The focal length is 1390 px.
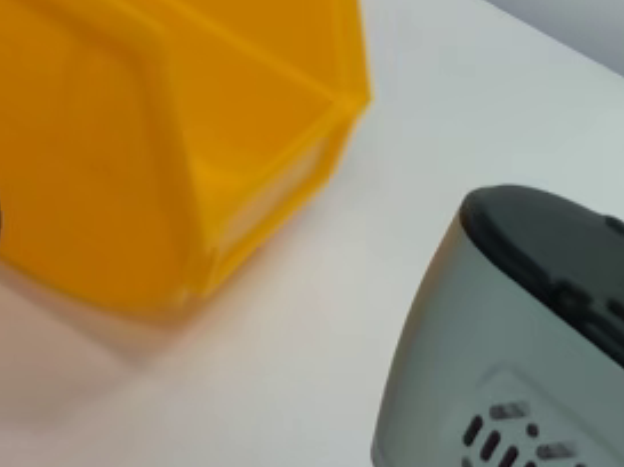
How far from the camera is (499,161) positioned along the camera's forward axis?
0.674m

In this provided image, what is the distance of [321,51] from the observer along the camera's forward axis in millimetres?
539

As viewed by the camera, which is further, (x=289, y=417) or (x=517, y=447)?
(x=289, y=417)

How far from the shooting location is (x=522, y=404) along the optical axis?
0.448 feet

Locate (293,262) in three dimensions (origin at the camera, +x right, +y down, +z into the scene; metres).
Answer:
(-0.007, 0.011, 0.552)

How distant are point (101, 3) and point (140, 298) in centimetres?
10.4

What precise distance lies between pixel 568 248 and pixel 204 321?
368mm

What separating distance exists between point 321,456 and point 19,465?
10.0cm

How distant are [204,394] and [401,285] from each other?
0.394ft

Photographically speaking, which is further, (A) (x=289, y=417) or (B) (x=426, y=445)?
(A) (x=289, y=417)

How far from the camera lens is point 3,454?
0.425 meters

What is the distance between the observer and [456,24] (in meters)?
0.782

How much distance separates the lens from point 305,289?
0.541 m

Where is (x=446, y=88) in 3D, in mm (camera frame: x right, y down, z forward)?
(69, -75, 717)

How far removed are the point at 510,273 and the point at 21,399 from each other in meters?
0.332

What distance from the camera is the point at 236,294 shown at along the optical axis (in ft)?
1.721

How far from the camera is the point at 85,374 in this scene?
464mm

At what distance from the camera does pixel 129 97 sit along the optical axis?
0.429m

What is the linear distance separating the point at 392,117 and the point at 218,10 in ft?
0.479

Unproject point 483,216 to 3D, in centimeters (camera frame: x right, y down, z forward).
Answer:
(1.8, -0.2, 14.2)
